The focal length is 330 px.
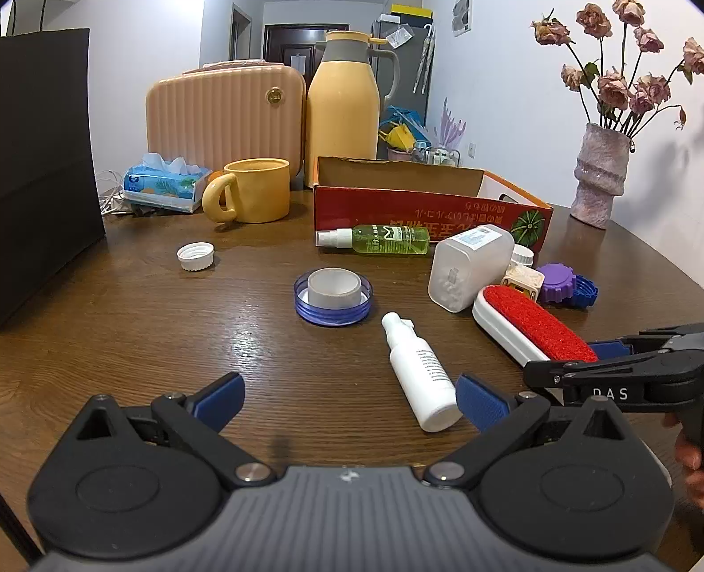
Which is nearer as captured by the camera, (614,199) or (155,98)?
(155,98)

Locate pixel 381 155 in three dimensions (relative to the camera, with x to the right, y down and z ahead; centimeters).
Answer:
(28.3, -123.7, 297.2)

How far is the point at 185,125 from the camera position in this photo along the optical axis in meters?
0.497

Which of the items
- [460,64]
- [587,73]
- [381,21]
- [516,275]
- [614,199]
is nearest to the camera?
[516,275]

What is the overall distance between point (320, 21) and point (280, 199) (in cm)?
470.0

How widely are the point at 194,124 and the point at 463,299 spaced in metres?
0.535

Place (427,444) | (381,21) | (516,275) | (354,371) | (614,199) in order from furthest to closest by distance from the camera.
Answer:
(381,21), (614,199), (516,275), (354,371), (427,444)

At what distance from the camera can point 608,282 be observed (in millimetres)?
375

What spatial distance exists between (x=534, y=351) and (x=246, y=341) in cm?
21.5

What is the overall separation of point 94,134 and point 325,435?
3.473m

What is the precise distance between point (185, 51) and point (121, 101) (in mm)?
744

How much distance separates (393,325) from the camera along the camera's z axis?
9.22 inches

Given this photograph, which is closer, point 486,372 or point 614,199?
point 486,372

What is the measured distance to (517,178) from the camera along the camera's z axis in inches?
53.30

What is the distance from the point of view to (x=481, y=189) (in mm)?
592

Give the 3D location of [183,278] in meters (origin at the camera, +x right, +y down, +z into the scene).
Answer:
(-0.174, -0.009, 0.311)

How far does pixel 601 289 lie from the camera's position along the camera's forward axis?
0.355 metres

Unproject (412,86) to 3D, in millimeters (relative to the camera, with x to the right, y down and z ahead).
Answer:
(562, -1857, 2656)

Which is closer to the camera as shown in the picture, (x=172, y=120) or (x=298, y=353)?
(x=298, y=353)

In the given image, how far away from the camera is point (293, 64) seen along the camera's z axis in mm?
3862

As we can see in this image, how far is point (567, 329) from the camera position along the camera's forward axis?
0.738 feet

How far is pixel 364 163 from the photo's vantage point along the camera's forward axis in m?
0.559

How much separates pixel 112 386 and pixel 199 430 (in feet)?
0.575
